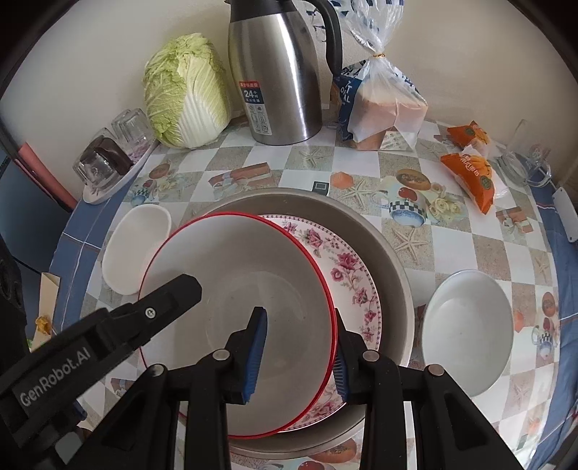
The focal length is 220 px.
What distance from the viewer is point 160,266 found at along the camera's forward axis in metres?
0.124

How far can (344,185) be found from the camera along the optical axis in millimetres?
269

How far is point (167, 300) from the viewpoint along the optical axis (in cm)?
9.2

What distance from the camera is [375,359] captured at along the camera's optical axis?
7.6 centimetres

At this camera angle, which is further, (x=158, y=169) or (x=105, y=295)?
(x=158, y=169)

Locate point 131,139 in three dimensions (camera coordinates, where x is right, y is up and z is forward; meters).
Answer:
(-0.386, 0.277, 0.371)

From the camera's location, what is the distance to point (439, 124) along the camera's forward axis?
0.311 m

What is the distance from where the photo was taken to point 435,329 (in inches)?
6.73

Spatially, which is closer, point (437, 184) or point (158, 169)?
point (437, 184)

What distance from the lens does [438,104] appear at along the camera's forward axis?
0.956 feet

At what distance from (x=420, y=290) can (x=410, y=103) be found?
0.748 ft

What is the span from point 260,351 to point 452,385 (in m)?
0.084

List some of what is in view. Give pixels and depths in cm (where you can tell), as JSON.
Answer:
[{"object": "red-rimmed white bowl", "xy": [238, 289], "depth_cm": 15.7}, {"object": "glass mug", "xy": [523, 155]}, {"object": "white round bowl", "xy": [466, 332], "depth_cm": 16.6}, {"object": "steel basin", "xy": [382, 253], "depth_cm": 17.2}, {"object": "floral plate", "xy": [346, 274], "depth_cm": 18.2}]

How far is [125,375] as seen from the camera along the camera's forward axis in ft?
0.650

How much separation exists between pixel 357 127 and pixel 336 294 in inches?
8.34

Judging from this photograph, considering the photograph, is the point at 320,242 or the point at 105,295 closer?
the point at 320,242

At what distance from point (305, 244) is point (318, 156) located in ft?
0.551

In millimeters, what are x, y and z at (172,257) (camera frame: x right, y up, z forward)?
(-77, -1, 128)
